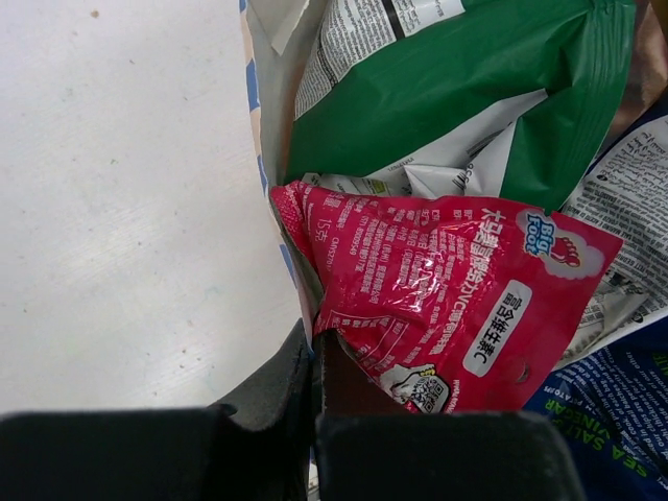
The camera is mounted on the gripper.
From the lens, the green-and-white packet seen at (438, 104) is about 144 mm away.
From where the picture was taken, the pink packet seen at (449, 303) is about 116 mm away.
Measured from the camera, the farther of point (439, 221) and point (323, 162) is point (323, 162).
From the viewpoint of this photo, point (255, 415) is 66 mm away.
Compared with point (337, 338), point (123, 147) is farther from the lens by 248 mm.
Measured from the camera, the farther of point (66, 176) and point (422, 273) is point (66, 176).
